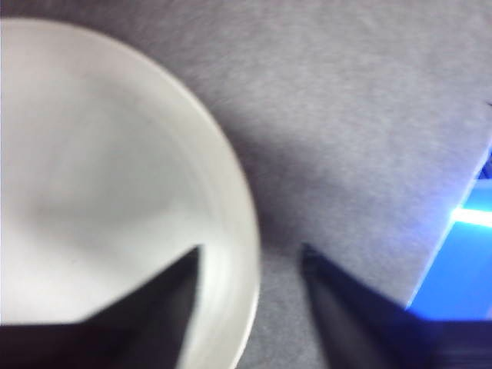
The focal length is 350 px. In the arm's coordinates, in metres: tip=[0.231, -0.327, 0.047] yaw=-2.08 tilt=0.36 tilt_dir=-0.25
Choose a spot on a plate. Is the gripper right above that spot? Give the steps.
Plate: at (99, 177)
Going straight down, the gripper lands at: (257, 242)
Offset right in the image ≈ -0.075 m
Offset up in the image ≈ 0.030 m
Image right, in the arm's axes = (cos(yaw), sin(yaw)) = (cos(-2.08), sin(-2.08)) = (-0.487, -0.873)
Image up, in the arm's axes = (-sin(yaw), cos(yaw)) = (0.873, -0.487)
Move = offset right * image right + offset up * image up = -0.075 * (-0.487, -0.873) + 0.030 * (0.873, -0.487) = (0.063, 0.051) m
Goal = tip + move = (0.231, -0.327) + (0.063, 0.051) = (0.294, -0.276) m
Length of the move = sqrt(0.063^2 + 0.051^2) = 0.081 m
Lined up (within 0.02 m)? 0.081 >= 0.02, so no
